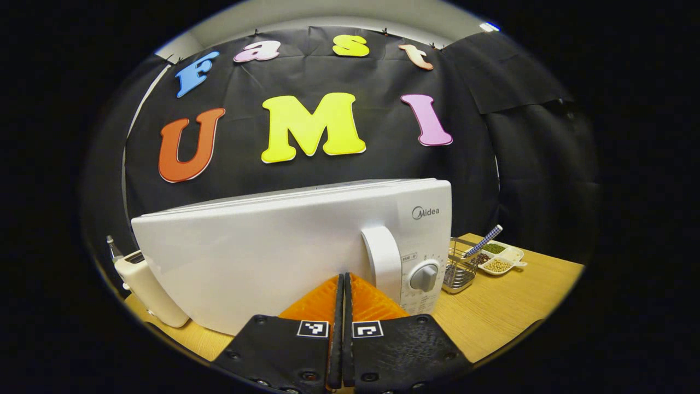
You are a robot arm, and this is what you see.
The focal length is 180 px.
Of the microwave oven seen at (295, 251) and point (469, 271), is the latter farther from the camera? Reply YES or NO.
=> YES
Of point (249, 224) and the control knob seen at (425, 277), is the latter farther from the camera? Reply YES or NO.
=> YES
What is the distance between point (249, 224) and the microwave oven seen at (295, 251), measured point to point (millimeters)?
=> Approximately 44 mm
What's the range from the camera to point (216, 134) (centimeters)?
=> Approximately 43.6 cm
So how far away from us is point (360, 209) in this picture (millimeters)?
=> Approximately 138 mm
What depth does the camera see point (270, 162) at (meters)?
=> Approximately 0.498 m
